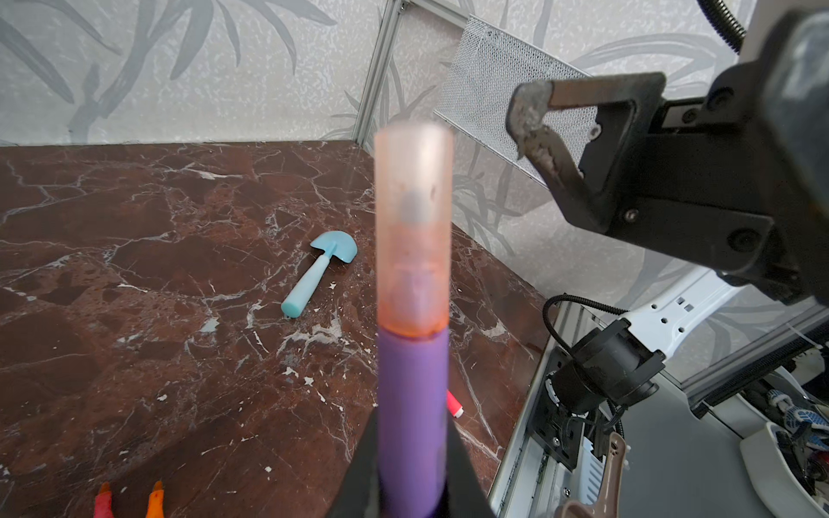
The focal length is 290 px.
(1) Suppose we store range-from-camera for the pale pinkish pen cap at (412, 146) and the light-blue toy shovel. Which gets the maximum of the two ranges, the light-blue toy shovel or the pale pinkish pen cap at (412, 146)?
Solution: the light-blue toy shovel
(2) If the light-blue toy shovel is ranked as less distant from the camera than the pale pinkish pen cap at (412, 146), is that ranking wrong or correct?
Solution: wrong
